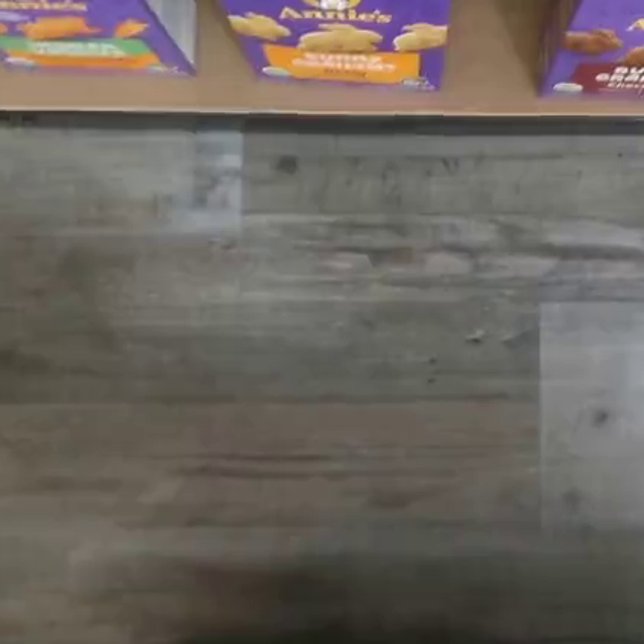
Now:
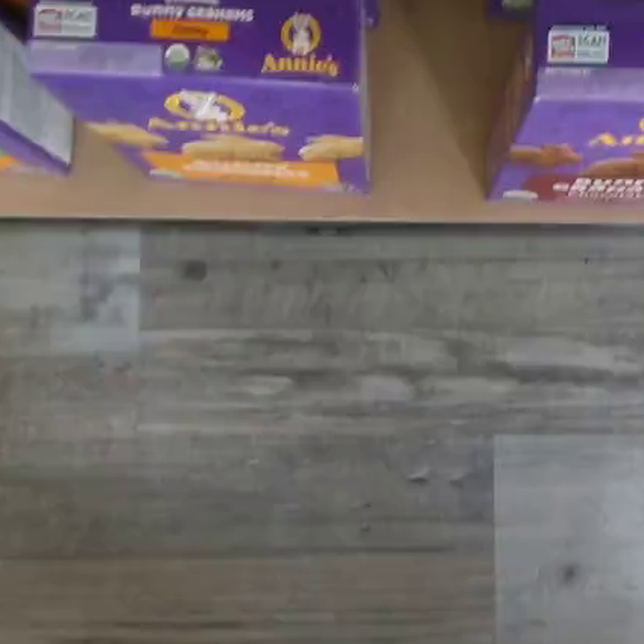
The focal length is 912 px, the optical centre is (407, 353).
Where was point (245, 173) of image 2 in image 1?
[342, 67]
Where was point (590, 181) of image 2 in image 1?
[627, 70]
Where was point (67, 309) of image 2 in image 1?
[182, 197]
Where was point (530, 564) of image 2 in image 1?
[570, 410]
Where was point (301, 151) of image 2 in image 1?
[395, 40]
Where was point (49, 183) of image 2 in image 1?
[176, 82]
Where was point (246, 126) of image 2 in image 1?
[358, 15]
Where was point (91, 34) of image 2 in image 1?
out of view
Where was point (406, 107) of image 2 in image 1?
[470, 17]
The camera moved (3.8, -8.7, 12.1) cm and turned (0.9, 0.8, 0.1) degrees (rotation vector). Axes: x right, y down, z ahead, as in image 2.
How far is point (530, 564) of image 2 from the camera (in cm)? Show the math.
In image 1: (570, 410)
Lens distortion: small
Corrected for the turn = (570, 410) rotated by (-0.9, -0.8, -0.1) degrees = (557, 424)
Disparity in y = 424 - 564 = -140 px
Pixels from centre = 424 - 353 = 71 px
Depth = (focal length × move down - pixels from centre × move ahead) / disparity = (912 × (-8.7) - 71 × 12.1) / (-140) = (-7934.4 - 859.1) / (-140) = -8793.5 / (-140) = 62.8 cm
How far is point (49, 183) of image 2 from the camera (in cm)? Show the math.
In image 1: (176, 82)
Lens distortion: small
Corrected for the turn = (176, 82) rotated by (-0.9, -0.8, -0.1) degrees = (163, 97)
Disparity in x = 163 - 49 = 114 px
Pixels from centre = 163 - 407 = -244 px
Depth = (focal length × move right - pixels from centre × move ahead) / disparity = (912 × 3.8 - (-244) × 12.1) / 114 = (3465.6 - (-2952.4)) / 114 = 6418 / 114 = 56.3 cm
